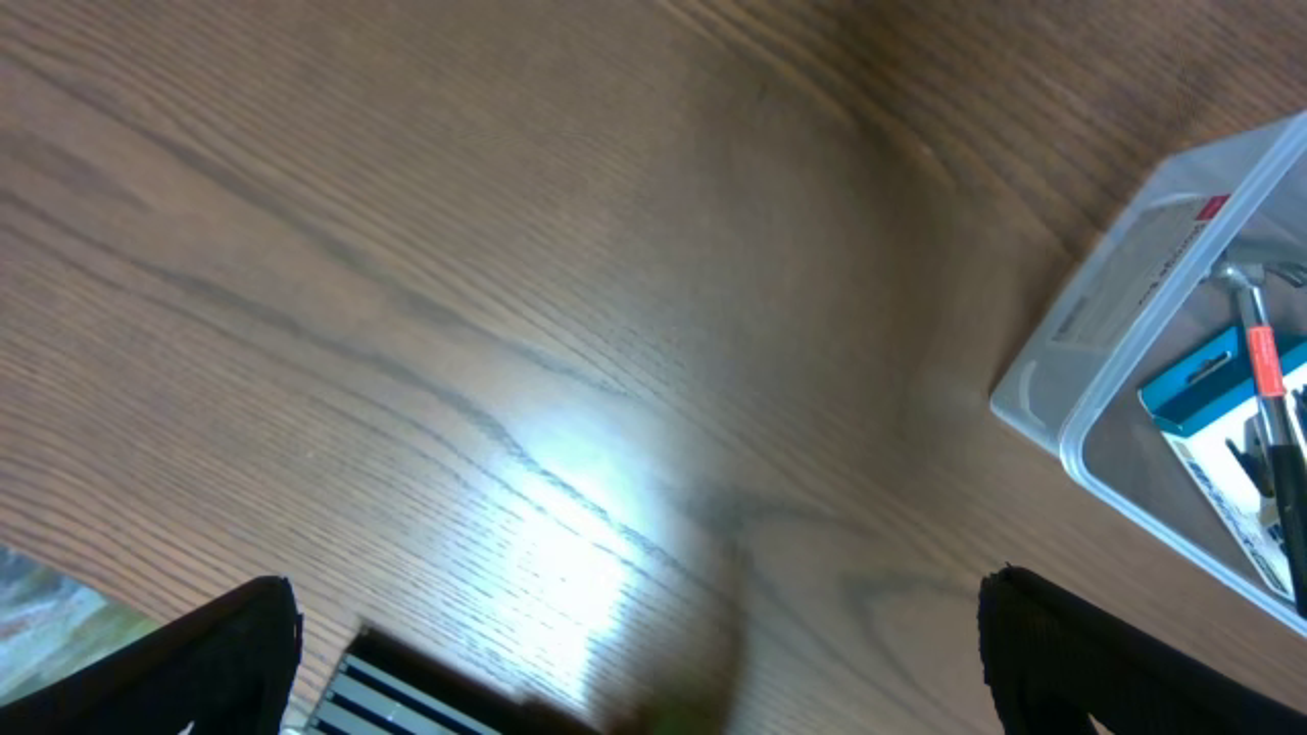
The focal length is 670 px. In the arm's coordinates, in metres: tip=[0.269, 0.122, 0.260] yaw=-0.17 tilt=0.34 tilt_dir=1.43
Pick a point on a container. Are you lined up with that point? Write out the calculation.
Container: pixel (1136, 313)
Where the gripper would land: (660, 371)
Error right in the image ≈ 0.196 m
Error up in the image ≈ 0.038 m
Image right, in the arm's axes = (cos(yaw), sin(yaw)) = (cos(-0.17), sin(-0.17)) = (0.986, -0.169)
Image up, in the arm's axes = (-sin(yaw), cos(yaw)) = (0.169, 0.986)
Move = error right * image right + error up * image up = 0.196 * (0.986, -0.169) + 0.038 * (0.169, 0.986) = (0.200, 0.004) m
Goal = tip + move = (0.269, 0.122) + (0.200, 0.004) = (0.469, 0.126) m
Length of the move = sqrt(0.200^2 + 0.004^2) = 0.200 m
Lined up (within 0.02 m)? 0.200 >= 0.02, so no
